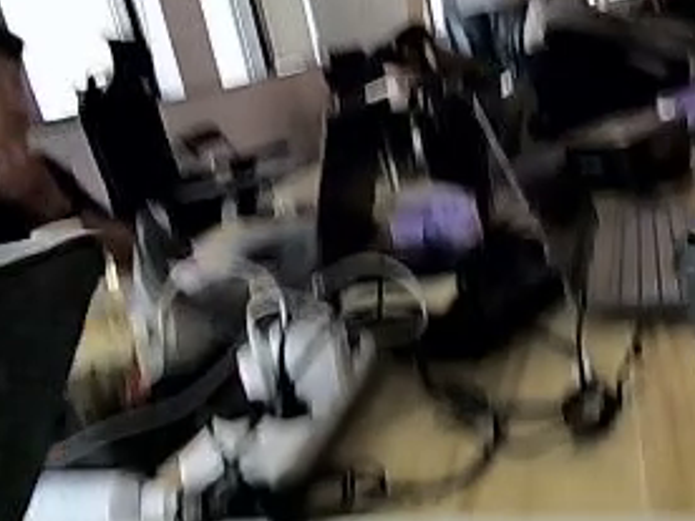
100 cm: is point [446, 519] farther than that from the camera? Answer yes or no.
no

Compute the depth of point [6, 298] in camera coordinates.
About 7.9 cm from the camera.

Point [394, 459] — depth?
Point [394, 459] sits about 61.9 cm away.

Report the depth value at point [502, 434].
About 61.5 cm from the camera.

